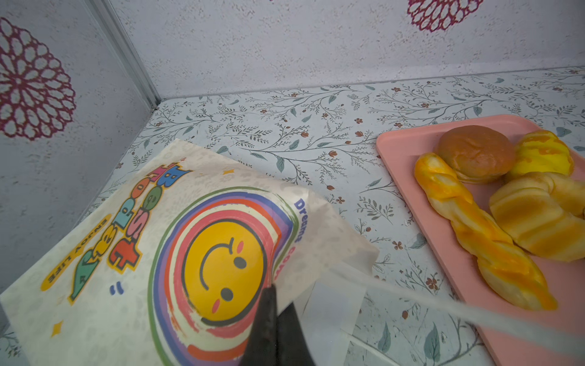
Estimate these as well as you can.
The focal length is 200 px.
Next: depth of the spot at pixel (87, 118) minus depth of the paper bag at (95, 285).
(A) 29.1cm
(B) 49.9cm
=> (A)
What's the spatial distance between the paper bag at (95, 285) and the spot at pixel (271, 315)?
(A) 29.8cm
(B) 7.3cm
(C) 14.7cm
(D) 60.3cm
=> (C)
What's the range from the camera to the spot at pixel (233, 200)?
(A) 14.9cm
(B) 7.5cm
=> (A)
What's the as-the-crow-flies distance from the spot at pixel (76, 80) to the spot at pixel (233, 200)?
(A) 50.0cm
(B) 24.9cm
=> (A)
